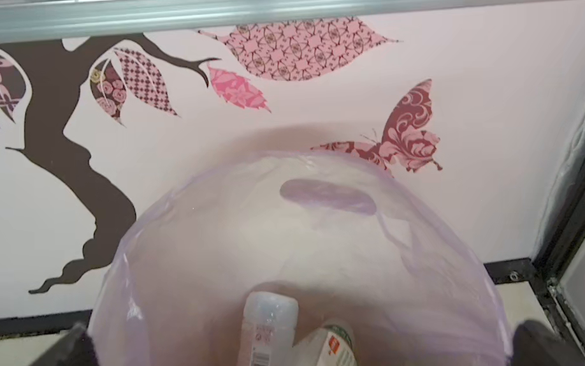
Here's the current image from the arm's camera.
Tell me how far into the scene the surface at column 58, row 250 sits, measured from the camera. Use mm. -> approximately 583 mm
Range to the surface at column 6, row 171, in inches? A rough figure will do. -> approximately 19 in
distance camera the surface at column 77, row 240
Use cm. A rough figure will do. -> approximately 58 cm
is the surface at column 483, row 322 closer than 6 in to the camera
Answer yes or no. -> no
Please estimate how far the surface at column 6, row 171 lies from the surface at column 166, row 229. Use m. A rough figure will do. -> approximately 0.26 m
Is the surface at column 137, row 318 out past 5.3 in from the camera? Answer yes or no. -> yes
